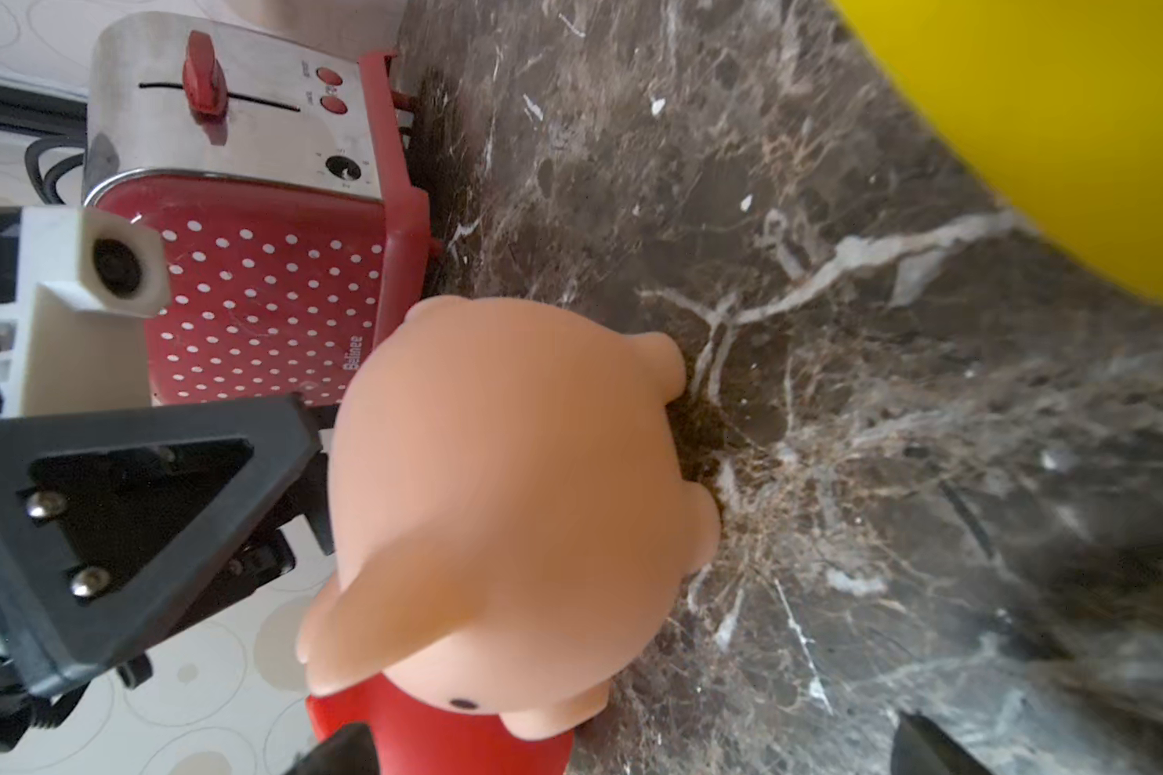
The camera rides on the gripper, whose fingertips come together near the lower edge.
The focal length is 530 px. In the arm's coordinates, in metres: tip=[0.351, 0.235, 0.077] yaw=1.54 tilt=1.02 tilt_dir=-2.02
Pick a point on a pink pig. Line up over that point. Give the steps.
Pink pig: pixel (523, 526)
Going straight down, the gripper lands at: (854, 649)
Offset right in the image ≈ -0.035 m
Offset up in the image ≈ 0.032 m
Image right, in the arm's axes = (cos(yaw), sin(yaw)) = (cos(1.54), sin(1.54)) = (0.031, 1.000)
Image up, in the arm's axes = (-sin(yaw), cos(yaw)) = (-1.000, 0.031)
Move = offset right × image right + offset up × image up = -0.035 × (0.031, 1.000) + 0.032 × (-1.000, 0.031) = (-0.033, -0.034) m
Target = tip + move = (0.351, 0.235) + (-0.033, -0.034) = (0.318, 0.201) m
Distance to move = √((-0.033)² + (-0.034)²) = 0.047 m
Already lined up (within 0.02 m)? 0.047 ≥ 0.02, so no
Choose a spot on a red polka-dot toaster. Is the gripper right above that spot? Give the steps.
Red polka-dot toaster: pixel (241, 131)
Going straight down, the gripper lands at: (854, 649)
Offset right in the image ≈ -0.337 m
Offset up in the image ≈ 0.203 m
Image right, in the arm's axes = (cos(yaw), sin(yaw)) = (cos(1.54), sin(1.54)) = (0.031, 1.000)
Image up, in the arm's axes = (-sin(yaw), cos(yaw)) = (-1.000, 0.031)
Move = offset right × image right + offset up × image up = -0.337 × (0.031, 1.000) + 0.203 × (-1.000, 0.031) = (-0.213, -0.331) m
Target = tip + move = (0.351, 0.235) + (-0.213, -0.331) = (0.138, -0.096) m
Distance to move = √((-0.213)² + (-0.331)²) = 0.394 m
Lined up (within 0.02 m)? 0.394 ≥ 0.02, so no
